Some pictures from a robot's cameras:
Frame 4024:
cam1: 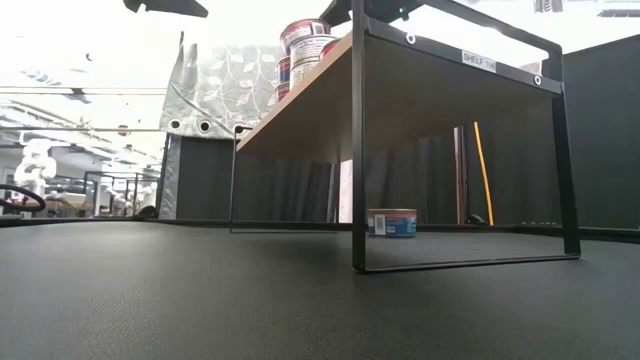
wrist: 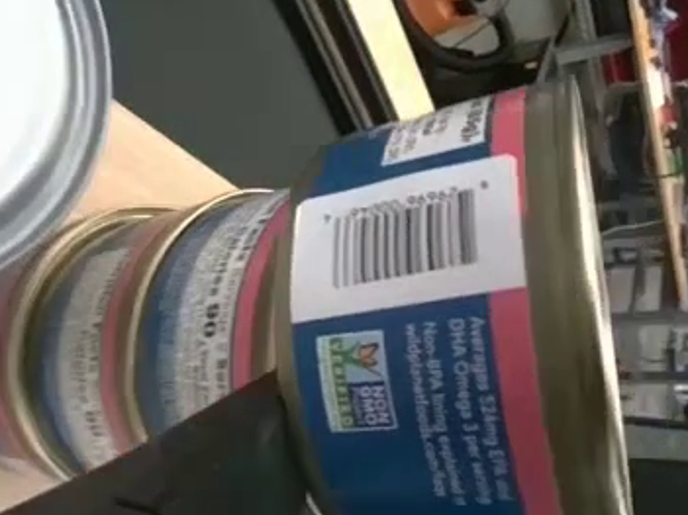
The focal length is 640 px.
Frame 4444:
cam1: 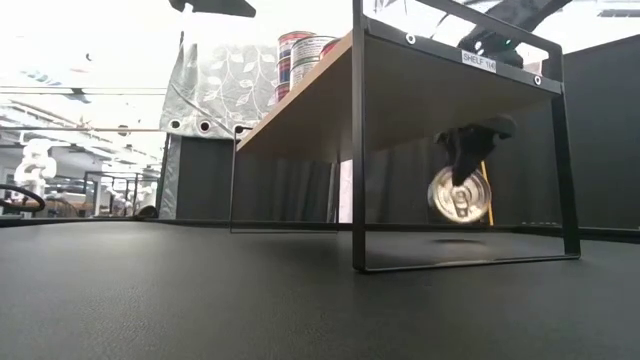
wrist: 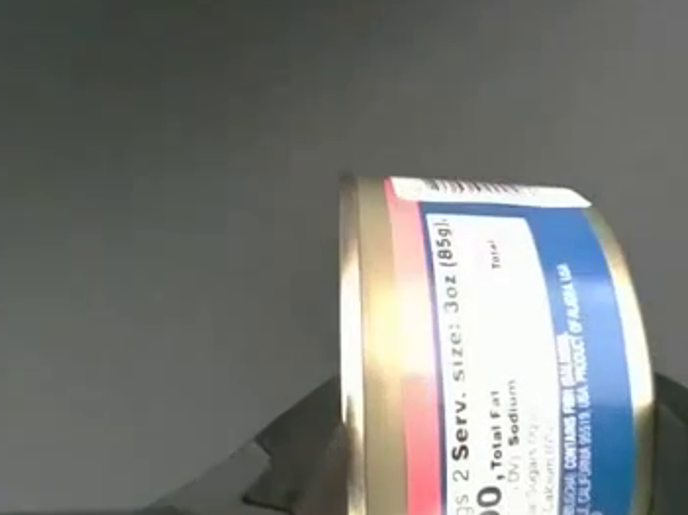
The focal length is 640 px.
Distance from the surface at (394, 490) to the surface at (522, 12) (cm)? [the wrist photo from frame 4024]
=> 354.3
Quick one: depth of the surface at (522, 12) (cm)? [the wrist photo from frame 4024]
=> 324.6
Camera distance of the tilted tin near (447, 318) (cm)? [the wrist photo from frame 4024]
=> 8.5
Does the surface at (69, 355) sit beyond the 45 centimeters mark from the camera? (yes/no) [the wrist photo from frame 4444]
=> No
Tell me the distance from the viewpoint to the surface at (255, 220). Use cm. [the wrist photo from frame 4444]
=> 19.2
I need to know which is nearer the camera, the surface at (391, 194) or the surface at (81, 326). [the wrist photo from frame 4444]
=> surface at (391, 194)
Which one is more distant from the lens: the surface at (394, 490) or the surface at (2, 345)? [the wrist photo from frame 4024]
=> surface at (2, 345)
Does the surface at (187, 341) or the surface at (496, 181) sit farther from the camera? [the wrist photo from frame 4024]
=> surface at (187, 341)
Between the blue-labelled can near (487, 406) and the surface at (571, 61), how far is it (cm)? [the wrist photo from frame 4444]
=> 13.8
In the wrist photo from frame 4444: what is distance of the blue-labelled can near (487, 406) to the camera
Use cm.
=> 7.9
